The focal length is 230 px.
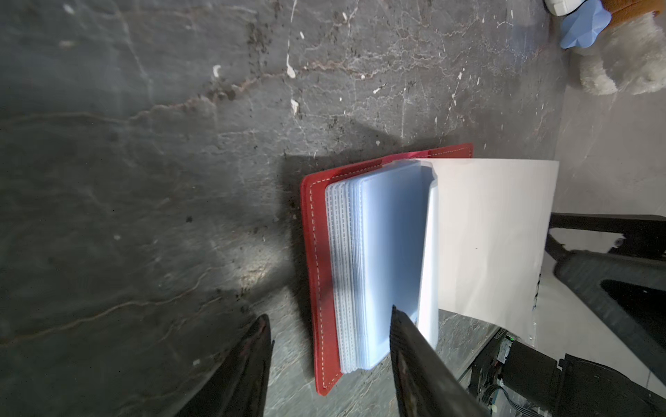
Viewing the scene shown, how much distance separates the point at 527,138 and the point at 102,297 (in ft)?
1.510

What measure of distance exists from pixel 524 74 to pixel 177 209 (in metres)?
0.396

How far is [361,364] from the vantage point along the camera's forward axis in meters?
0.110

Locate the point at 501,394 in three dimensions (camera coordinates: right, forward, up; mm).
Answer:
(256, 352, -279)

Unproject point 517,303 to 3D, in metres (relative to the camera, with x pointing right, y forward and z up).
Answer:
(0.109, 0.137, -0.059)

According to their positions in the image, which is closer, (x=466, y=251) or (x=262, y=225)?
(x=262, y=225)

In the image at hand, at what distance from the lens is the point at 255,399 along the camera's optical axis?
0.081 metres

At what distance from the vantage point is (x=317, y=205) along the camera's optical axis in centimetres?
9.9

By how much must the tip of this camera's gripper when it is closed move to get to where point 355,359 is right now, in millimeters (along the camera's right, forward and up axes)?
(12, 18, -22)

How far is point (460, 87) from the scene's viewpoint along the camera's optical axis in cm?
18.8

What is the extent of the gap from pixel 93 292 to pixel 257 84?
0.256 feet

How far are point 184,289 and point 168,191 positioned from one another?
3.2 centimetres

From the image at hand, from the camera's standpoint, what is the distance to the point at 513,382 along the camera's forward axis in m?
0.328

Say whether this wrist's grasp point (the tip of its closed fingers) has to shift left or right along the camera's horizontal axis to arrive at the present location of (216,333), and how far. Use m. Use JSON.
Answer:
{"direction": "left", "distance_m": 0.043}

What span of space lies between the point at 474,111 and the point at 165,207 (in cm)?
24.1

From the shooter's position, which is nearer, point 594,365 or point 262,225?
point 262,225

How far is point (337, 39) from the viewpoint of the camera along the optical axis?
4.20 inches

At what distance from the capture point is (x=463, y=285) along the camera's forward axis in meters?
0.141

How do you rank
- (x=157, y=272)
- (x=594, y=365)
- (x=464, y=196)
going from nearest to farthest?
(x=157, y=272) → (x=464, y=196) → (x=594, y=365)

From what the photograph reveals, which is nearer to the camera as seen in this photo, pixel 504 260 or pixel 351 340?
pixel 351 340

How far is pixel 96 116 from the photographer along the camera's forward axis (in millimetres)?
62

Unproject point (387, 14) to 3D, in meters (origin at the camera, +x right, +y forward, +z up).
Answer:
(0.030, 0.125, 0.092)

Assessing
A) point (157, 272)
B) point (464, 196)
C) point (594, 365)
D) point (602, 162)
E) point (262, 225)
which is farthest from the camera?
point (602, 162)

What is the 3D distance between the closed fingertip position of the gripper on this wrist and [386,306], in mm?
30

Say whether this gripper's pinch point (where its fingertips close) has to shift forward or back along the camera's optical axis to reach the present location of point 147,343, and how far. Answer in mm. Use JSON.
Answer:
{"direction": "back", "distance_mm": 19}

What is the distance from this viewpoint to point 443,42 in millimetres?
164
